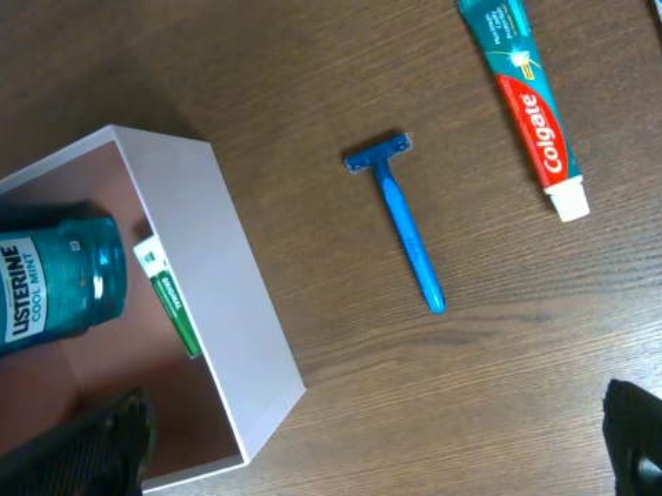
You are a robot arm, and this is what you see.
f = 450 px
Compute the norm of the vector from the part-packed container @ column 247, row 303 to point column 113, row 70. Answer in inches. Reply in plain English. -> Just about 7.9 inches.
Of the part-packed container @ column 247, row 303 and point column 577, row 177, which is a longer way from the camera? Reply in plain English. -> The part-packed container @ column 247, row 303 lies farther out.
What is the distance between the camera and point column 628, row 277 (inches)? Reply in plain English. -> 10.1 inches or so.
Find the distance between point column 113, row 70 and the camera. Answer in inches. Reply in plain English. -> Maybe 13.3 inches.
Depth check: which is nearer the camera, point column 69, row 459 or point column 306, row 164? Reply in plain English. -> Point column 69, row 459.
